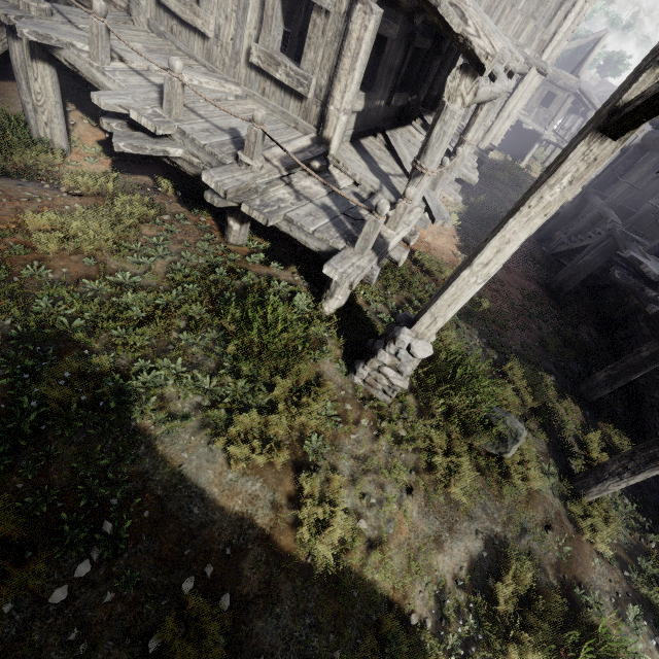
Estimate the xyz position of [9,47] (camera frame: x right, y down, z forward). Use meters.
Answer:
(-5.61, -4.94, 5.79)

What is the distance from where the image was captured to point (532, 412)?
6.52 metres

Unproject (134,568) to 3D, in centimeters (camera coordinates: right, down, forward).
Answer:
(-176, 216, 297)

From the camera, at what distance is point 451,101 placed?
5.46 meters

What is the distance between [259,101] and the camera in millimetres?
6645

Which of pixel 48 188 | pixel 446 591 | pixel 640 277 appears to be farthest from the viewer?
pixel 640 277

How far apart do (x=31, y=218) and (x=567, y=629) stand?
904 cm

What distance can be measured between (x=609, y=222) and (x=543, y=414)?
6.91 meters

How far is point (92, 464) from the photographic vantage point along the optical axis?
123 inches

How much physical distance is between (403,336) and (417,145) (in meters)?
7.61

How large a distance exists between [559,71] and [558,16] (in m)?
15.3

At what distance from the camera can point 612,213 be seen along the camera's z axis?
10398 mm

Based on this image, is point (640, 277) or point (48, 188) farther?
point (640, 277)

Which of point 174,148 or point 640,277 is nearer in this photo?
point 174,148

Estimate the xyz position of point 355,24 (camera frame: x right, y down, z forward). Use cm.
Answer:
(42, -486, 524)

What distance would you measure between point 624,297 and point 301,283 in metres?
11.3

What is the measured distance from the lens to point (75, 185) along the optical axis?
5.72 meters

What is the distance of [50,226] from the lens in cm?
462

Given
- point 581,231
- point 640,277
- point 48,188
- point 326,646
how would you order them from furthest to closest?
point 581,231 → point 640,277 → point 48,188 → point 326,646

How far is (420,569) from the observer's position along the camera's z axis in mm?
4113

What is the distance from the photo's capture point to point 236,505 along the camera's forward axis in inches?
138

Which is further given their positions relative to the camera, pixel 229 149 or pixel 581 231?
pixel 581 231

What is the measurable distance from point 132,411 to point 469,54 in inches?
266
